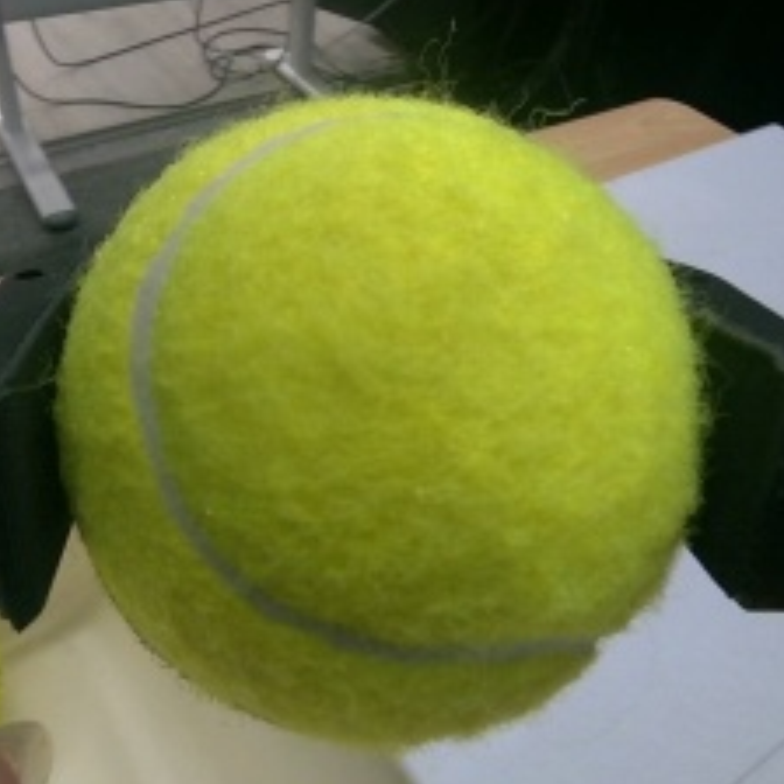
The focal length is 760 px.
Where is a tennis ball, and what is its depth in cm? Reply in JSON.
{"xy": [379, 390], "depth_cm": 5.0}
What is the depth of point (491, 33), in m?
1.80
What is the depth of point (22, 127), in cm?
173.4
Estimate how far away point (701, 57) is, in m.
1.35
